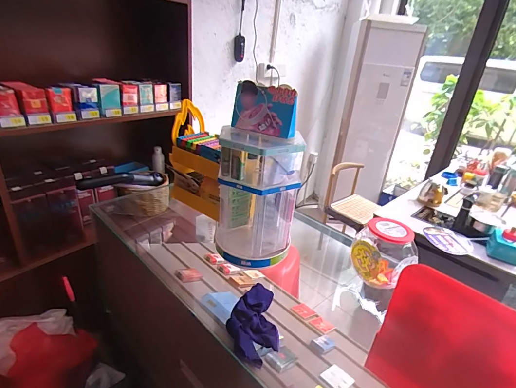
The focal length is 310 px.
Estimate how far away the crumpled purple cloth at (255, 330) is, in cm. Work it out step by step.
Opposite edges: (249, 289), (260, 367)
True size ≈ 16.0 cm
Size in pixels = √((260 - 249)² + (367 - 289)²) = 79 px
Distance = focal length · true size / size in pixels = 310 · 16.0 / 79 = 62.8 cm
